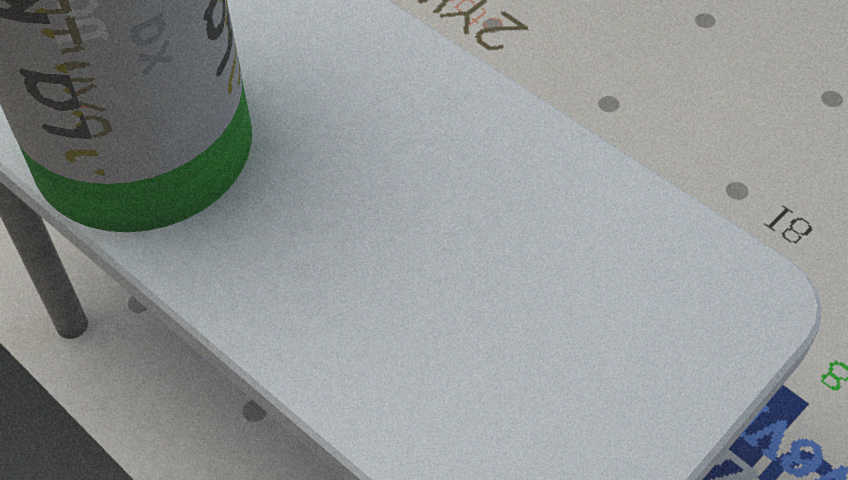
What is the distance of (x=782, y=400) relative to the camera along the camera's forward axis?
326mm

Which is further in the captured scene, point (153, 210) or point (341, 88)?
point (341, 88)

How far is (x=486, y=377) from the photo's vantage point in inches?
8.69

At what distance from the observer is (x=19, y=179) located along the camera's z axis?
0.247 meters

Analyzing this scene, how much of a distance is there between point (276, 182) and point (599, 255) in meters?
0.062

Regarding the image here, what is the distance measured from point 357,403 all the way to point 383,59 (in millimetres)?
78

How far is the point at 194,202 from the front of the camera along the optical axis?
0.239m

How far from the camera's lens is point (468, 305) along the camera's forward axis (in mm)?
229

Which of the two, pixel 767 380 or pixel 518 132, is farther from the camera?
pixel 518 132

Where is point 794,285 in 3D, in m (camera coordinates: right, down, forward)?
(0.066, 0.008, 0.230)

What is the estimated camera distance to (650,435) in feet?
0.702

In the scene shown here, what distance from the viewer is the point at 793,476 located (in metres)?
0.314

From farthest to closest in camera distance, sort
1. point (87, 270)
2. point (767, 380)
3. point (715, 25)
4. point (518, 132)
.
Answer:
point (715, 25) → point (87, 270) → point (518, 132) → point (767, 380)

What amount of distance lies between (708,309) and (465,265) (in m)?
0.044

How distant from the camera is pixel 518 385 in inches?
8.65

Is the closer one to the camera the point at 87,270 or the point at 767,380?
the point at 767,380

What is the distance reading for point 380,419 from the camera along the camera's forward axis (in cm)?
21.6

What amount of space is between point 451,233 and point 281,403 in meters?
0.045

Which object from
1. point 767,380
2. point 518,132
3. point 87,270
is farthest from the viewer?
point 87,270

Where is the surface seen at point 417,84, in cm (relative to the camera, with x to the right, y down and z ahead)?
(-0.1, -3.1, 25.9)

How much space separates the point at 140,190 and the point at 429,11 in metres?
0.193

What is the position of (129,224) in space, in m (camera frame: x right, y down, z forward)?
(-0.054, -0.003, 0.237)
